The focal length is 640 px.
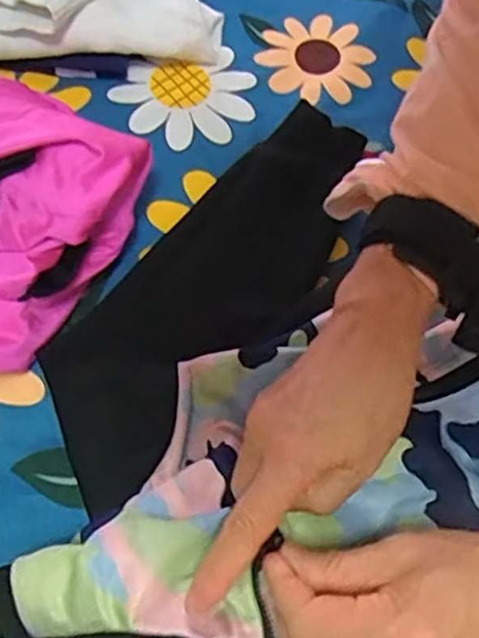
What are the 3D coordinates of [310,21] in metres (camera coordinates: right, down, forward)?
(0.069, -0.289, 0.584)

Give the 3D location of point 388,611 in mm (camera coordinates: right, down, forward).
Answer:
(59, 114, 274)

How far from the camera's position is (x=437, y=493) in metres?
0.374

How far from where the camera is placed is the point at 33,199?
1.327ft

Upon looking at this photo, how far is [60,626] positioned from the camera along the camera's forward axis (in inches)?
13.75

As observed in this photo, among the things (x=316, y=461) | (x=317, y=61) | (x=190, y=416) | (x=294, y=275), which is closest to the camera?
(x=316, y=461)

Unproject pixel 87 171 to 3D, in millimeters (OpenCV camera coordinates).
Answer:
(-99, -96, 403)

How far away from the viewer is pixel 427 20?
0.601m

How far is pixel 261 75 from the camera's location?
0.557 metres

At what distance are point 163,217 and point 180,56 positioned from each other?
0.160 meters

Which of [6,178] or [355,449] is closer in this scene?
[355,449]

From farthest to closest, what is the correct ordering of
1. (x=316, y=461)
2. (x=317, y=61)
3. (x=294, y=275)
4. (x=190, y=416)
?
(x=317, y=61)
(x=294, y=275)
(x=190, y=416)
(x=316, y=461)

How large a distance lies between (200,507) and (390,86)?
40.4cm

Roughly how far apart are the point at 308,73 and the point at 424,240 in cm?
30.2

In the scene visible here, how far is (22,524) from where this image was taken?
1.384 feet

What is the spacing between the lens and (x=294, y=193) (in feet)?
1.625

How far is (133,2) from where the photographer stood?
516 millimetres

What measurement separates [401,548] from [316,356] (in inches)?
3.81

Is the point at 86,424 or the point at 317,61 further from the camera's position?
the point at 317,61

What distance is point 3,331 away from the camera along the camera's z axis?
416mm

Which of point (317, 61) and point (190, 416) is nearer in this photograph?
point (190, 416)

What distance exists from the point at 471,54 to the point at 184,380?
249 mm

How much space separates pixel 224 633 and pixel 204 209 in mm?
287
